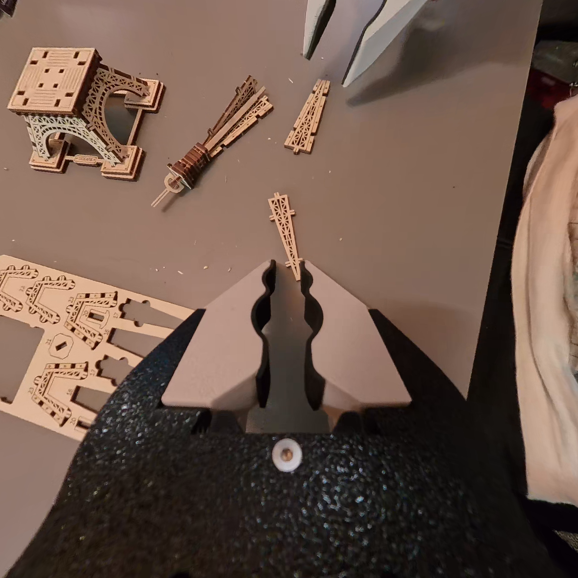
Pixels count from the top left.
What's the distance to the wooden parts sheet @ <62, 328> from the camera position? Answer: 15.5 centimetres
Which has the lower depth value, point <505, 389> or point <363, 538>? Answer: point <363, 538>
How far off is the spire assembly @ <219, 135> from whoever took this picture? Answer: 16.9 centimetres
What's the distance to point <537, 330> from the camera position? Answer: 17.8 centimetres
What depth does the camera see point <254, 313> at? Answer: 9.4 centimetres
